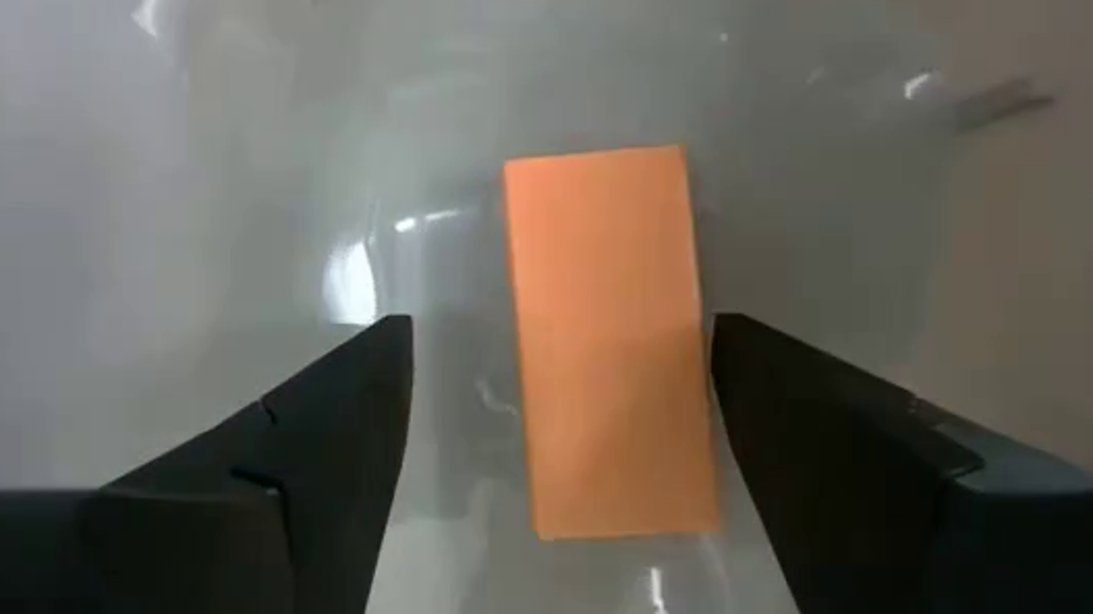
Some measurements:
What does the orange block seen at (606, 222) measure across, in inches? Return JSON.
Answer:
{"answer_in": 1.1}
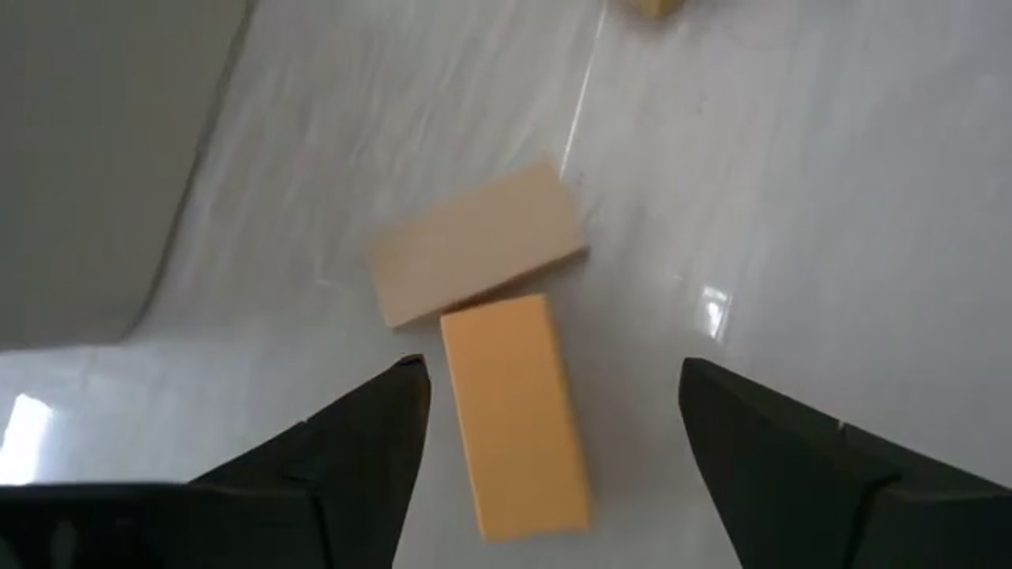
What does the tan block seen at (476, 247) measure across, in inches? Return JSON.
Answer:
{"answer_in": 1.1}
